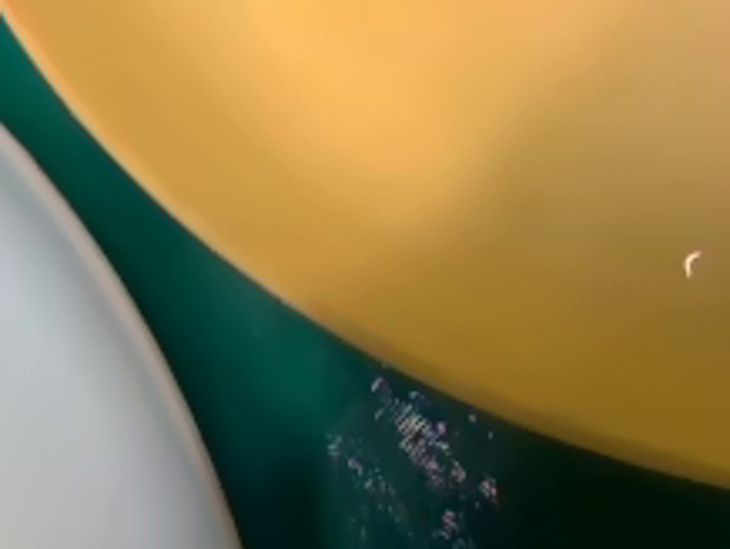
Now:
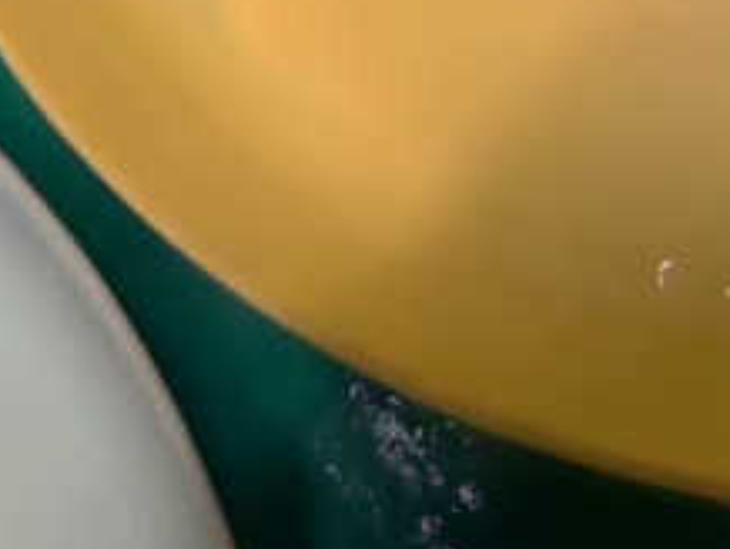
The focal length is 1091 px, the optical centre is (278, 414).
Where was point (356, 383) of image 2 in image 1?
[380, 375]
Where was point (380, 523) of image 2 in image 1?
[401, 519]
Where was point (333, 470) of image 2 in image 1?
[355, 463]
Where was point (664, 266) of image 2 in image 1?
[691, 257]
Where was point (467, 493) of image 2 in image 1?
[489, 488]
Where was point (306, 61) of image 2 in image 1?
[329, 52]
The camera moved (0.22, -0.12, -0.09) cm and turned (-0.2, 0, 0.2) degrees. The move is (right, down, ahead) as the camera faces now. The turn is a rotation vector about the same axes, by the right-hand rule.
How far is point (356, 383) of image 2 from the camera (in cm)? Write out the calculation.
In image 1: (380, 375)
Lens distortion: small
Without the rotation = (380, 375) rotated by (0.2, 0, -0.2) degrees = (380, 371)
Disparity in x = 380 − 356 = 24 px
Pixels from centre = 380 − 278 = 102 px
Depth = (focal length × move right − pixels from centre × move ahead) / disparity = (1091 × 0.22 − 102 × (-0.09)) / 24 = (240.02 − (-9.18)) / 24 = 249.2 / 24 = 10.4 cm
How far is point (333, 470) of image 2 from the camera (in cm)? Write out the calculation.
In image 1: (355, 463)
Lens distortion: small
Without the rotation = (355, 463) rotated by (0.2, 0, -0.2) degrees = (355, 459)
Disparity in x = 355 − 333 = 22 px
Pixels from centre = 355 − 278 = 77 px
Depth = (focal length × move right − pixels from centre × move ahead) / disparity = (1091 × 0.22 − 77 × (-0.09)) / 22 = (240.02 − (-6.93)) / 22 = 246.95 / 22 = 11.2 cm
